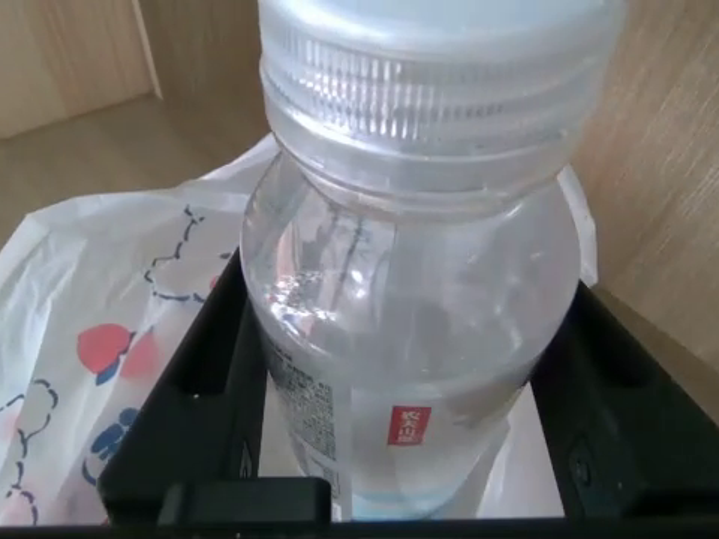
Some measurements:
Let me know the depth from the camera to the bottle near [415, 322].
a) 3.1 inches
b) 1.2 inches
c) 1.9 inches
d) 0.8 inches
a
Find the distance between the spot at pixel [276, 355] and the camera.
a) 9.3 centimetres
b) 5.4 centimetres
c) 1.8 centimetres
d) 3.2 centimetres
a
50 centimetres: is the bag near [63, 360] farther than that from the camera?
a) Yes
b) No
b
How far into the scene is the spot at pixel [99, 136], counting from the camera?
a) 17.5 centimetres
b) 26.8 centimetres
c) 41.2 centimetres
c
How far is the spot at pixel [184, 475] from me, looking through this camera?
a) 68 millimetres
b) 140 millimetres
a
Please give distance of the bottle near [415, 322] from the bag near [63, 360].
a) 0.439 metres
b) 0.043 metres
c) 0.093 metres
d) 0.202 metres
d
